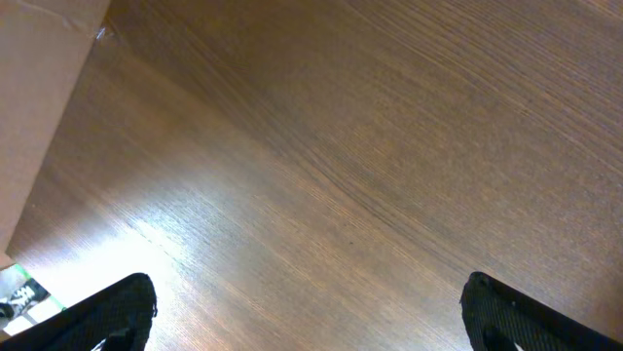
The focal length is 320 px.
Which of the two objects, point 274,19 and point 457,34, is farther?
point 274,19

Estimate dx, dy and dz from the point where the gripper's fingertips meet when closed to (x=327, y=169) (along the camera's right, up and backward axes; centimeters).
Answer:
(1.7, 4.1, -26.0)

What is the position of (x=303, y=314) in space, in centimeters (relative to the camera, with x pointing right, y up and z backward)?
(-1.2, -16.7, -38.1)

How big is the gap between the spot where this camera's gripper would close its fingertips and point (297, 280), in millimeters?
298

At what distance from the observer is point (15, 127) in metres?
0.47

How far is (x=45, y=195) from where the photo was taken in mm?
467

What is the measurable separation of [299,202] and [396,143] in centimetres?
12.7

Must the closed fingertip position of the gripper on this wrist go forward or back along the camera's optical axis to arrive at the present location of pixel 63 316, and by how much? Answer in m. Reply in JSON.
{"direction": "back", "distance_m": 0.029}

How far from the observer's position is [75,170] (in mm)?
447

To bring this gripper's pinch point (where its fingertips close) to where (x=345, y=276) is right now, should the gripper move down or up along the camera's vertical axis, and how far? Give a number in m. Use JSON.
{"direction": "down", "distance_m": 0.081}

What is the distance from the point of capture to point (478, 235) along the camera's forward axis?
0.32 meters

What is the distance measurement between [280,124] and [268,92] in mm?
40

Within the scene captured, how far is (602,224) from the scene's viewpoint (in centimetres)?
29.4

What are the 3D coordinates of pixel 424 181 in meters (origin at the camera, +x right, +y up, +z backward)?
(0.117, -0.006, -0.330)

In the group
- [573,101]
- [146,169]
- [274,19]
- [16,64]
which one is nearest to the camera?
[573,101]

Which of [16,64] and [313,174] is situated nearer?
[313,174]

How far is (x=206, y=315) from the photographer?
417 millimetres

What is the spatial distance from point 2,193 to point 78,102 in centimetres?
21.3

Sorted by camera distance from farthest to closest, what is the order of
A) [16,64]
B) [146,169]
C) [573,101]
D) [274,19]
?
[16,64] > [146,169] > [274,19] > [573,101]

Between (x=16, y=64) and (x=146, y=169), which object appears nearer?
(x=146, y=169)

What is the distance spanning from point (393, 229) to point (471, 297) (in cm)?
25.7

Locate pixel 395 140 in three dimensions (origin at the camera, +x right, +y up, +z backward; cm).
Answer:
(8.7, 3.7, -33.4)

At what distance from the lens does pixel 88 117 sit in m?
0.43

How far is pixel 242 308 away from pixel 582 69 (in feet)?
1.46

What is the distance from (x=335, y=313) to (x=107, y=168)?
0.36 m

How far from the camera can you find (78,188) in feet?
1.47

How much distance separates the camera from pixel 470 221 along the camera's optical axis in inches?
12.70
